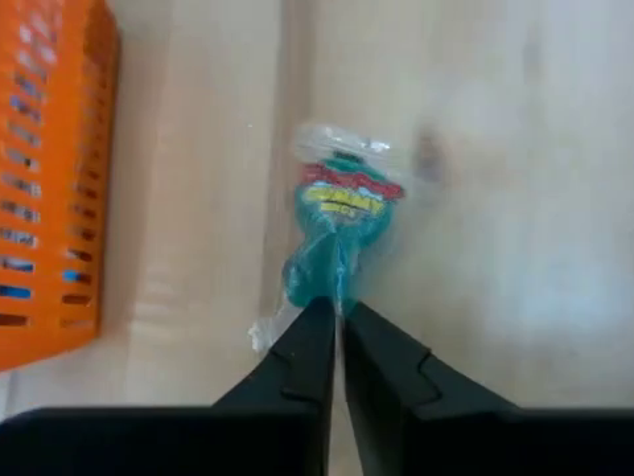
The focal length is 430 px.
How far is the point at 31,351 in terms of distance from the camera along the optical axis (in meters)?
0.108

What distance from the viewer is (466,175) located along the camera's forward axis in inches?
4.60

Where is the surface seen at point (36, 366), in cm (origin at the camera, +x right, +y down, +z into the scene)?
(-9.7, 4.4, 14.2)

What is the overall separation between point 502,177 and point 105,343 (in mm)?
130

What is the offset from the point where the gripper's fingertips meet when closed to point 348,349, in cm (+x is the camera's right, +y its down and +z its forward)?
(0.1, 0.4, -1.9)

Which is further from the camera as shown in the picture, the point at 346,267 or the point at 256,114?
the point at 256,114

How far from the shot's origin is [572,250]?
0.348 feet

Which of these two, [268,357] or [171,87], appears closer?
[268,357]

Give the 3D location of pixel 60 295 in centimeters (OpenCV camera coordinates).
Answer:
(-7.5, 1.7, 12.0)

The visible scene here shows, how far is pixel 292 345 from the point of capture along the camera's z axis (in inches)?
3.03

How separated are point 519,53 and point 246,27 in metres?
0.088

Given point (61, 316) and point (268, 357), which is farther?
point (61, 316)

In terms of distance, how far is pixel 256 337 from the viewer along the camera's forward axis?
122mm

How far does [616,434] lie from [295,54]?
133 millimetres

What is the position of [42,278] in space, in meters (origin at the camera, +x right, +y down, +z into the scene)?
(-0.076, 0.011, 0.114)

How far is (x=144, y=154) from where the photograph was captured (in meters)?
0.148

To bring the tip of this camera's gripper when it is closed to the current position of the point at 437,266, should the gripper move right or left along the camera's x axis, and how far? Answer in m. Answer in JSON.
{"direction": "right", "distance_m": 0.026}

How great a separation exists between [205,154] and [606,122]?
11.4 cm

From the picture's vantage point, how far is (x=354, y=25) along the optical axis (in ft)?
0.448

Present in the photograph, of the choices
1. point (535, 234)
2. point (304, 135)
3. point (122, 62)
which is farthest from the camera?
point (122, 62)

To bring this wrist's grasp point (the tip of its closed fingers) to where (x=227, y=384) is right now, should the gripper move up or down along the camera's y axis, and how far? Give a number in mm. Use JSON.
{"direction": "down", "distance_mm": 22}

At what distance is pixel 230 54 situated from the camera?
0.148 metres

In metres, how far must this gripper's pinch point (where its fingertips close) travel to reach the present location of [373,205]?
0.030

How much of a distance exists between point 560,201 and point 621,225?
0.046ft

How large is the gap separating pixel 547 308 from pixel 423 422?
65 millimetres

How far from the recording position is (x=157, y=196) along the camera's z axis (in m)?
0.143

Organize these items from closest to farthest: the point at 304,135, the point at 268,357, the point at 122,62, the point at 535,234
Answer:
the point at 268,357
the point at 535,234
the point at 304,135
the point at 122,62
